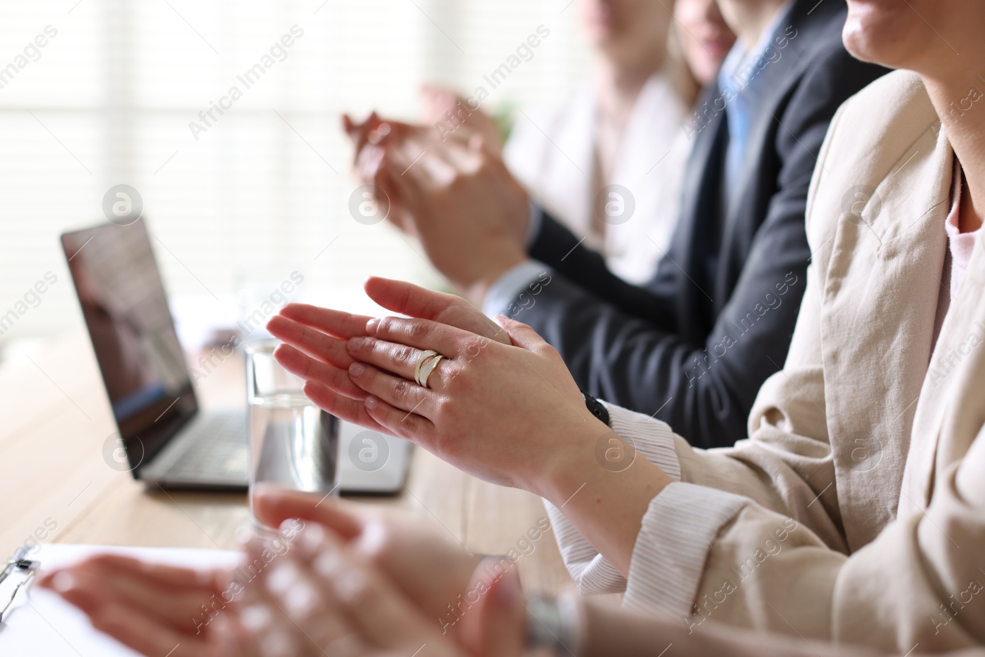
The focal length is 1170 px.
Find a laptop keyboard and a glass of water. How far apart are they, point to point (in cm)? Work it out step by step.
Laptop keyboard: pixel (215, 450), depth: about 100.9 cm
Glass of water: pixel (288, 428), depth: about 86.4 cm
Offset in the image plane: about 9.3 cm
Depth offset = 100.9 - 86.4 = 14.5 cm
Straight-line distance = sqrt(offset in the image plane^2 + depth offset^2) = sqrt(9.3^2 + 14.5^2) = 17.2 cm
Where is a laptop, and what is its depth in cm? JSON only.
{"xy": [167, 381], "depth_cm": 105.0}
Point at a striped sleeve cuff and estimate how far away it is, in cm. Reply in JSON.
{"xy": [567, 532], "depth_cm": 79.1}
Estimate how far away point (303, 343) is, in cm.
80.5
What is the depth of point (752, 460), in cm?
85.0
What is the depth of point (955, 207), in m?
0.80
